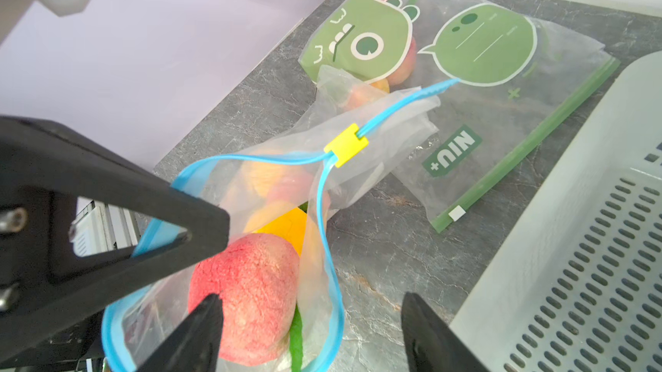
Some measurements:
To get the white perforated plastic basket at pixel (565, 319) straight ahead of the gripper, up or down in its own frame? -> Shift down.
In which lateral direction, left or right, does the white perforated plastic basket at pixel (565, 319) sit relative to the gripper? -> My answer: right.
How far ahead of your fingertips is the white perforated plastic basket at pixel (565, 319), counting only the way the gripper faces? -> Estimated 3.2 in.
